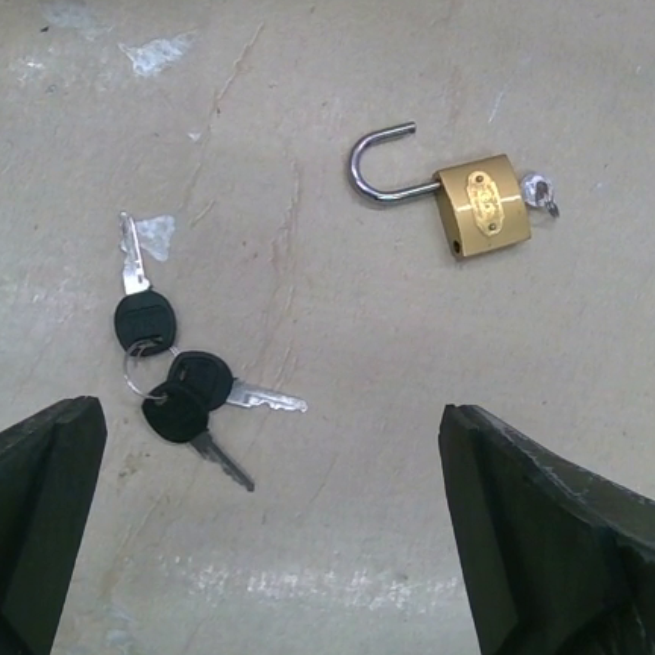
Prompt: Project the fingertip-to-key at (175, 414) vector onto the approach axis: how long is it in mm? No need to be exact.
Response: 51 millimetres

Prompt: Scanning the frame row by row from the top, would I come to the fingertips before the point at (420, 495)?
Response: Yes

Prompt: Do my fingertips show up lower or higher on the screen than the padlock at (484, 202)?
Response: Lower

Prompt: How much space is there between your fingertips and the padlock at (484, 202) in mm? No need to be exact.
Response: 152 millimetres

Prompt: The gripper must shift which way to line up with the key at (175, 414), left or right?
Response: Left

